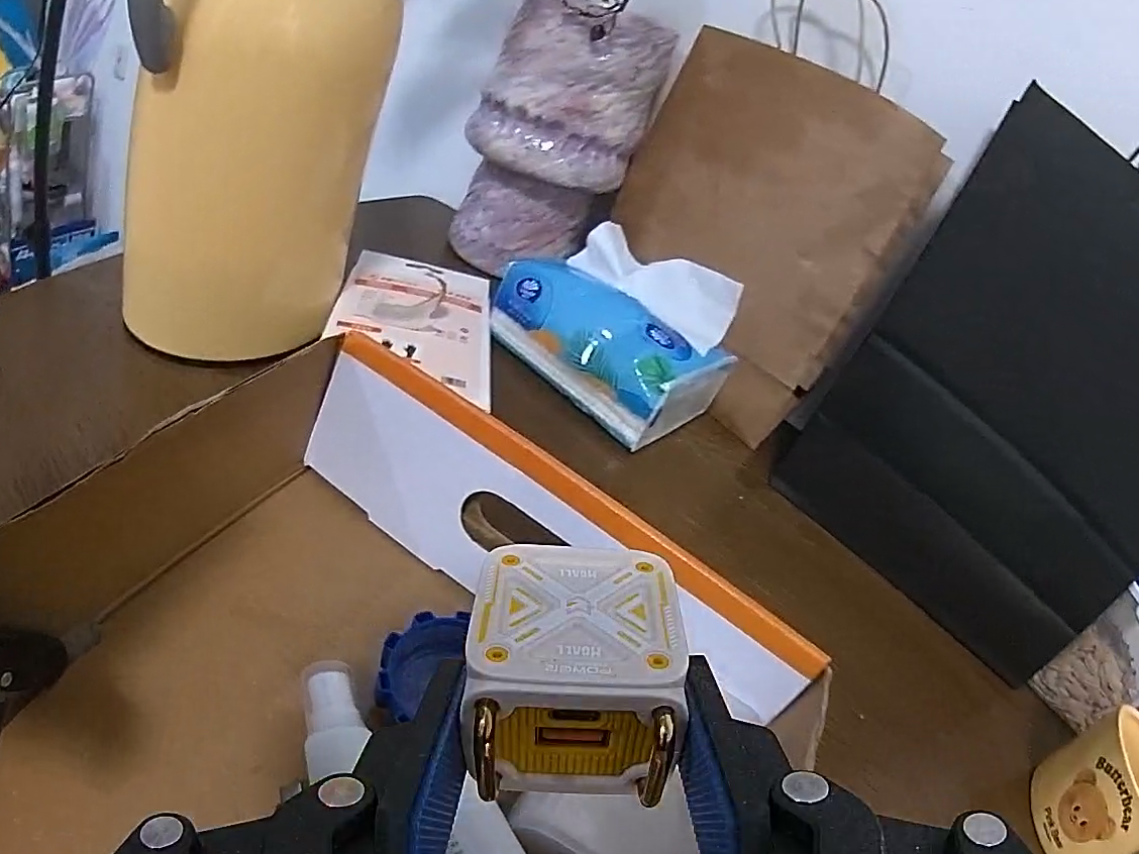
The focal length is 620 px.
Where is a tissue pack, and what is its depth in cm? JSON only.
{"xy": [579, 332], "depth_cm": 35.6}
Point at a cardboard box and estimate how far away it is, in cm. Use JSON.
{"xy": [225, 564], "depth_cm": 21.4}
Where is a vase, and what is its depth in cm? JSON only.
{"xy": [556, 127], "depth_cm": 37.9}
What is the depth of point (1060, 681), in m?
0.349
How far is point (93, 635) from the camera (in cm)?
16.9
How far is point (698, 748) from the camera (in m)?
0.091
